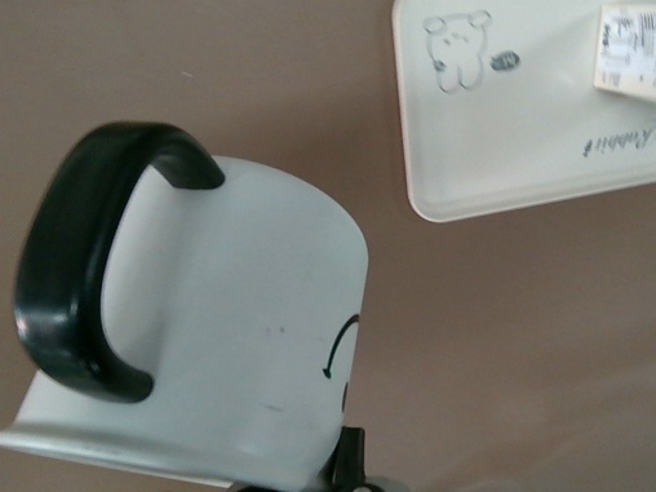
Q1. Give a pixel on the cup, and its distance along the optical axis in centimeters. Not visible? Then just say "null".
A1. column 213, row 340, 12.7 centimetres

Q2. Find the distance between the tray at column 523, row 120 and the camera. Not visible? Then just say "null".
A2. 47.3 centimetres

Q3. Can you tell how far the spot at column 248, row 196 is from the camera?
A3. 14.2 centimetres

